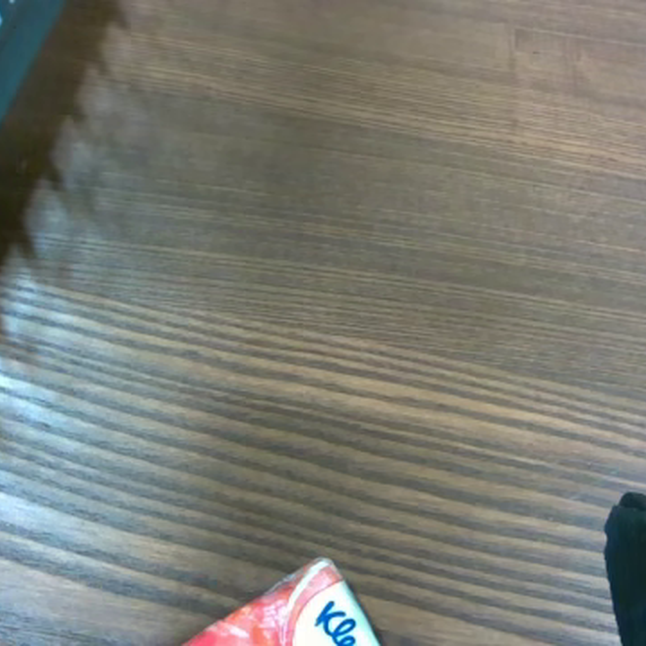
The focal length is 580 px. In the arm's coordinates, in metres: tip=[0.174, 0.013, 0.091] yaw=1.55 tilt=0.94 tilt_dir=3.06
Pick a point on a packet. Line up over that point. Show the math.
Packet: pixel (305, 612)
Spot straight below the gripper: (275, 575)
Gap right in the picture: about 0.008 m
Gap up in the picture: about -0.011 m
Picture right, in the arm's axes = (cos(yaw), sin(yaw)) = (cos(1.55), sin(1.55)) = (0.021, 1.000)
Picture up, in the arm's axes = (-sin(yaw), cos(yaw)) = (-1.000, 0.021)
Move = gap right * picture right + gap up * picture up = 0.008 * (0.021, 1.000) + (-0.011) * (-1.000, 0.021) = (0.011, 0.008) m
Target = tip + move = (0.174, 0.013) + (0.011, 0.008) = (0.185, 0.021) m
Length of the move = sqrt(0.011^2 + 0.008^2) = 0.014 m
Lined up before the move (within 0.02 m)? 0.014 < 0.02, so yes
